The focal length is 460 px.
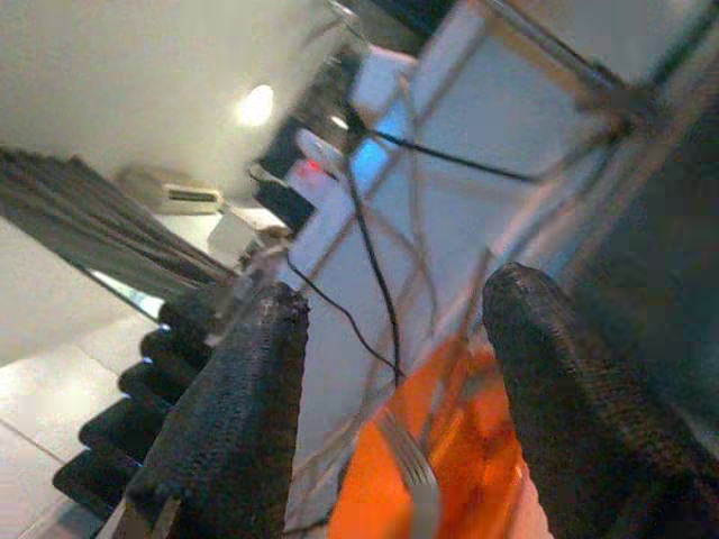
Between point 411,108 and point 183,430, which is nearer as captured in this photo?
point 183,430

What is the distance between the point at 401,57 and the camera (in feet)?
1.524

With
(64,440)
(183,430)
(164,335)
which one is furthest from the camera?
(64,440)

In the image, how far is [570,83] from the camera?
0.488 m

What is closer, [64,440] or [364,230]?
[364,230]

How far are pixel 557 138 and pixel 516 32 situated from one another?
12.2 cm

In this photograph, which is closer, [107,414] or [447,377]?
[447,377]

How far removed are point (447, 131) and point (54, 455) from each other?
82.9cm

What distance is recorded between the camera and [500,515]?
0.286 m

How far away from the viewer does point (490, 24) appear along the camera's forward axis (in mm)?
480

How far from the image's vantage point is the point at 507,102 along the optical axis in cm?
49.6

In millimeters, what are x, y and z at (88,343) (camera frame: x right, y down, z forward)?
(-637, 163, 1047)

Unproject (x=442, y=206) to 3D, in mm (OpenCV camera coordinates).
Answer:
(91, -76, 519)

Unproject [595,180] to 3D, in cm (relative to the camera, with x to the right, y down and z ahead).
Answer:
(25.6, -10.2, 49.2)

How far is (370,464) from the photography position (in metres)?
0.433

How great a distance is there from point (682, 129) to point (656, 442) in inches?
18.57

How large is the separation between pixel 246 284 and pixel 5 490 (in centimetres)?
55.0

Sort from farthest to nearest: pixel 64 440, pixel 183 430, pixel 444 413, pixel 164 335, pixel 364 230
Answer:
pixel 64 440
pixel 164 335
pixel 364 230
pixel 444 413
pixel 183 430

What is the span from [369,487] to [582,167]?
0.400 m

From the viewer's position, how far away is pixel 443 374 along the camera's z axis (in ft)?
1.237

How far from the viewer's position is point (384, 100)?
475mm

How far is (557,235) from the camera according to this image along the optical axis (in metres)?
0.495

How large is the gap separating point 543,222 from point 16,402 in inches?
36.77
